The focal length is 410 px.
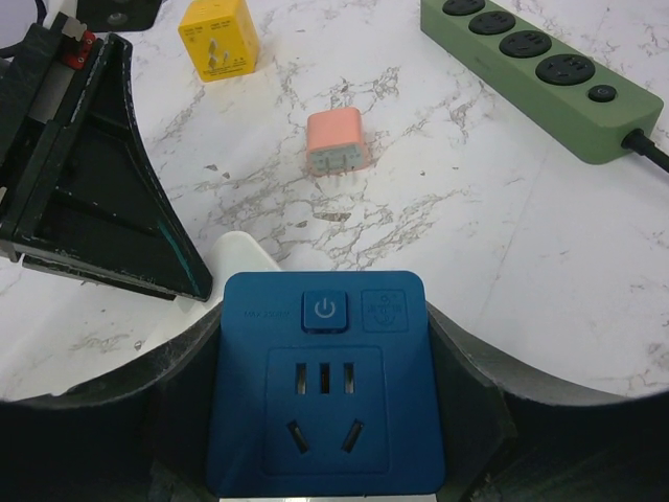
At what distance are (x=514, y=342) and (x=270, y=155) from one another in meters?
0.231

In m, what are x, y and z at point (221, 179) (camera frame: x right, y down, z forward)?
(-0.090, -0.059, 0.330)

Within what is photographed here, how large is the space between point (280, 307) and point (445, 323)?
0.153 ft

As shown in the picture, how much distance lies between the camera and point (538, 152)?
280mm

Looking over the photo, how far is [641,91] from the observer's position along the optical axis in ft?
0.834

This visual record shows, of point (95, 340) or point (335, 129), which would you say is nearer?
point (95, 340)

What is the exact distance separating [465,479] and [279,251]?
202mm

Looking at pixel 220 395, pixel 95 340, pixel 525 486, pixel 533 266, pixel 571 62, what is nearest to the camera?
pixel 525 486

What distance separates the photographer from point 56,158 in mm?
155

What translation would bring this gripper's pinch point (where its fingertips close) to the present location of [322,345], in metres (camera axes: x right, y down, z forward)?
(-0.001, 0.004, -0.040)

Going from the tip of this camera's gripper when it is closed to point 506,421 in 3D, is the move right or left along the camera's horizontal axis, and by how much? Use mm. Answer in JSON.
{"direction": "right", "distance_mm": 30}

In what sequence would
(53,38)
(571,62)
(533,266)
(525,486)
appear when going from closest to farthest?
(525,486)
(53,38)
(533,266)
(571,62)

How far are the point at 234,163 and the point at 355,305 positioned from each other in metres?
0.255

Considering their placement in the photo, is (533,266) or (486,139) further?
(486,139)

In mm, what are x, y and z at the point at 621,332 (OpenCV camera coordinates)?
(142, 39, 198)

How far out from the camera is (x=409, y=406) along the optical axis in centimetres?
10.3

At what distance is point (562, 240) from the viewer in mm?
235

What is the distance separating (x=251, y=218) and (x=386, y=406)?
8.51 inches

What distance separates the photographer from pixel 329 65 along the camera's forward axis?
1.330 feet

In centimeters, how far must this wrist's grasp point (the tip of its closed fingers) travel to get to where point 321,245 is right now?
12.2

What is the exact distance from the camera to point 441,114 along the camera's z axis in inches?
12.79

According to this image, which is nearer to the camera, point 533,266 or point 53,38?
point 53,38

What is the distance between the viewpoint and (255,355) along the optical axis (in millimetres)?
107

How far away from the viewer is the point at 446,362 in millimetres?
99

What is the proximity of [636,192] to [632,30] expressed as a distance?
19.3cm

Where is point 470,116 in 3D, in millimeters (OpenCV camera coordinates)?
(108, -105, 317)

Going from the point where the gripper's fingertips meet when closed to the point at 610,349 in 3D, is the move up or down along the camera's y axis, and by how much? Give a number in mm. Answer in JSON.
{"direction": "down", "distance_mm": 26}
